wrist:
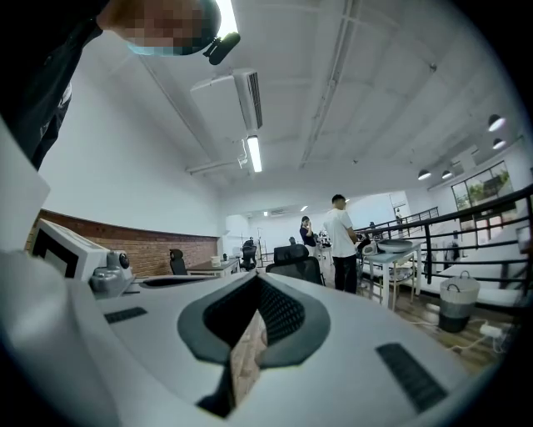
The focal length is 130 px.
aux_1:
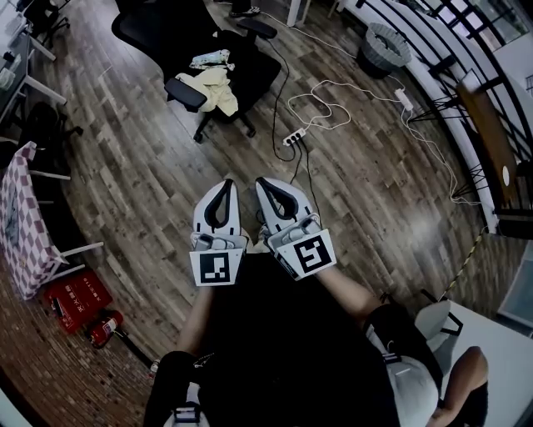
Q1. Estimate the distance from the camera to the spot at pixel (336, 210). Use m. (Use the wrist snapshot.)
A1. 1.63 m

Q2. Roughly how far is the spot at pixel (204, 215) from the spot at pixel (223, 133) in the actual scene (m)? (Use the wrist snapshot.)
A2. 1.97 m

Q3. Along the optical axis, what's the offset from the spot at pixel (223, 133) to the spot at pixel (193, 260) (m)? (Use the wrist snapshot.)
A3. 0.70 m

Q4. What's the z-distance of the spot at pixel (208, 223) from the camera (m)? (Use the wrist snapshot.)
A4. 3.04 m

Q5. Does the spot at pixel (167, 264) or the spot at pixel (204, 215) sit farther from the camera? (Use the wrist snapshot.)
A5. the spot at pixel (204, 215)

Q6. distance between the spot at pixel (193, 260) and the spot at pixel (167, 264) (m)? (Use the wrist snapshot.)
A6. 0.76 m

